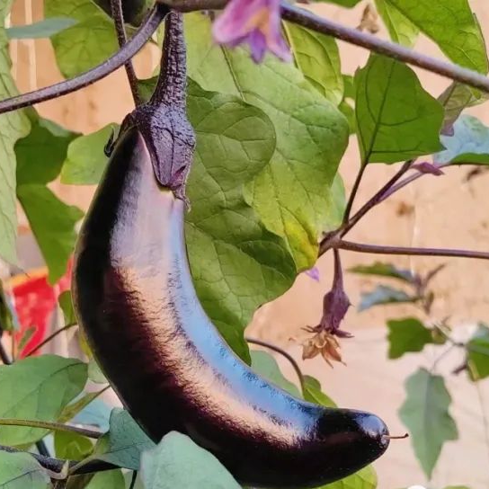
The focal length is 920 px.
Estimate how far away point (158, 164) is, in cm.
37.3
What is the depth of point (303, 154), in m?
0.527
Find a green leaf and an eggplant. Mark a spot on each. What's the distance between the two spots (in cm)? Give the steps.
Green leaf: pixel (227, 216), depth ~ 47.3 cm
Eggplant: pixel (177, 328), depth ~ 35.5 cm
Gap across the image ~ 5.7 cm
Depth gap = 47.3 - 35.5 = 11.8 cm
Total distance = sqrt(gap across the image**2 + depth gap**2) = sqrt(5.7**2 + 11.8**2) = 13.1 cm
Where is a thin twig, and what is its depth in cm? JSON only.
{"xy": [59, 86], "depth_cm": 36.9}
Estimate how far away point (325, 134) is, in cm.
52.4
